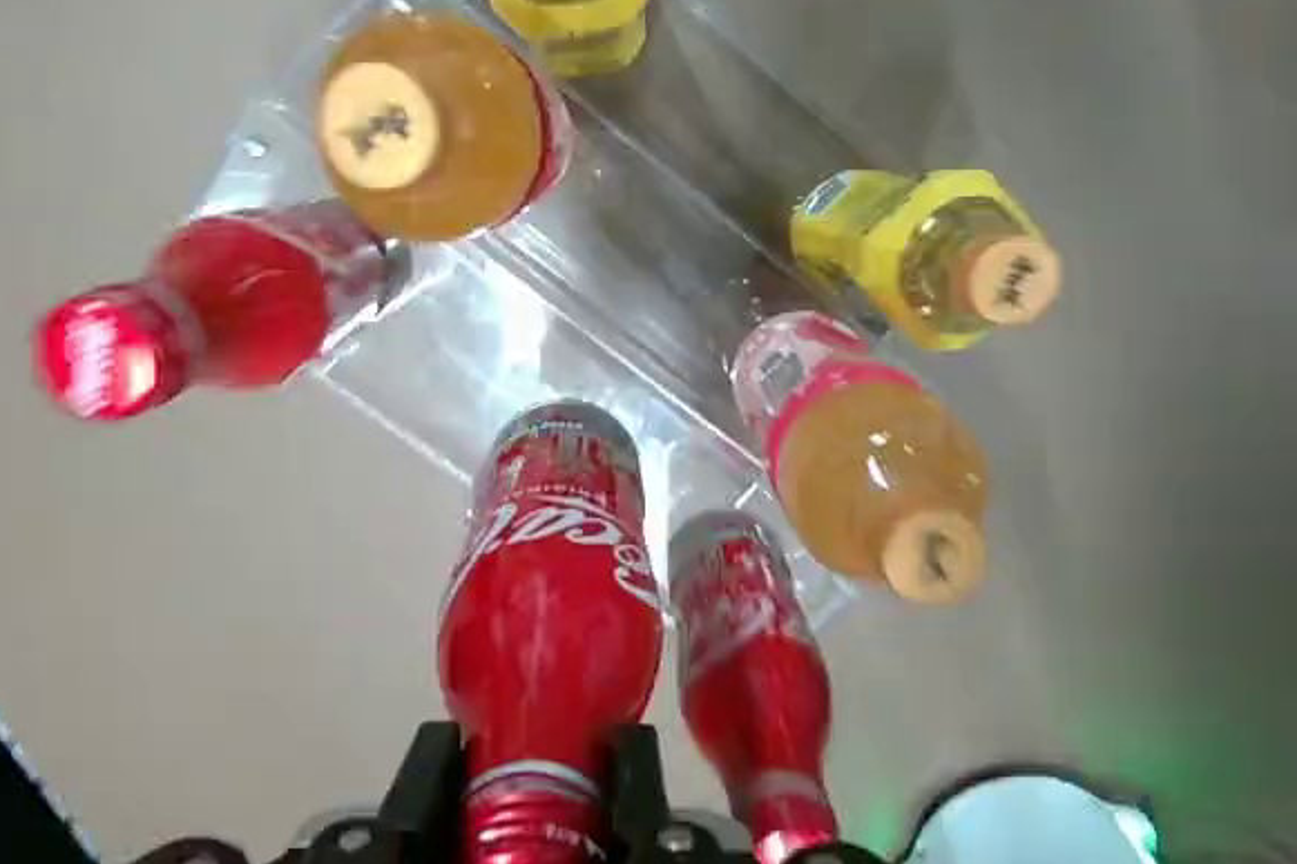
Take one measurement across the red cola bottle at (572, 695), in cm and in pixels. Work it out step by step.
Real span ≈ 4.1 cm
Edges: (443, 695), (650, 695)
Span in the image = 650 − 443 = 207 px
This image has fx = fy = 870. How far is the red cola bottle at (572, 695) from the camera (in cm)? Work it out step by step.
Depth = focal length × real span / span in the image = 870 × 4.1 / 207 = 17.2 cm
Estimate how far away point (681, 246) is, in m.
0.496
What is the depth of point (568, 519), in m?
0.199
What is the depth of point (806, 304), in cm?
50.2
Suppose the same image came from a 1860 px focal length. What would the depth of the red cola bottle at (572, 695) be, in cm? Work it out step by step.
Depth = focal length × real span / span in the image = 1860 × 4.1 / 207 = 36.8 cm
